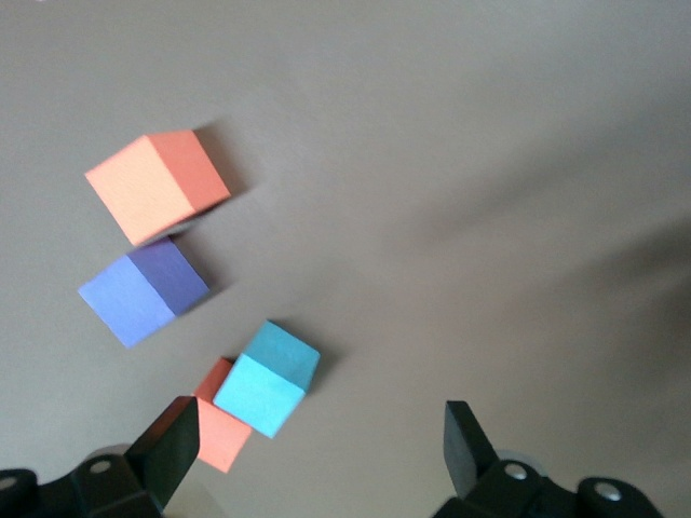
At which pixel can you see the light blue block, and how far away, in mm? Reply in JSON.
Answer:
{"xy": [267, 378], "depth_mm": 337}

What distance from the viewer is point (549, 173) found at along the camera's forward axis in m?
0.31

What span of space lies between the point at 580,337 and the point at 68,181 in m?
0.47

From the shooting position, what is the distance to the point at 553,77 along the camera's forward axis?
11.51 inches

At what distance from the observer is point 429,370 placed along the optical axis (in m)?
0.38

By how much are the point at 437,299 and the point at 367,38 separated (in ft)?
0.69

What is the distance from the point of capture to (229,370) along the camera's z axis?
15.75 inches

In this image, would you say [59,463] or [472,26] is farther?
[59,463]

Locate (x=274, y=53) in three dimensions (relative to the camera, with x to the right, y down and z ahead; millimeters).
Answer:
(-55, -157, 310)

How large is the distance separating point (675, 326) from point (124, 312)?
0.45m

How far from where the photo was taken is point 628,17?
0.904ft

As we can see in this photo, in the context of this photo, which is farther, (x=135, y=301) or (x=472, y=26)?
(x=135, y=301)

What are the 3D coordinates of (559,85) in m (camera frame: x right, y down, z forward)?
(0.149, -0.126, 0.294)

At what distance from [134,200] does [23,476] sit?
23.4cm

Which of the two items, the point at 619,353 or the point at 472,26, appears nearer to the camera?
the point at 472,26

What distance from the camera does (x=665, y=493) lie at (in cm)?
39.6

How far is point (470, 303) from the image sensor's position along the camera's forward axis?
0.36 m

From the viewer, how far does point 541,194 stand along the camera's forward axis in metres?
0.32
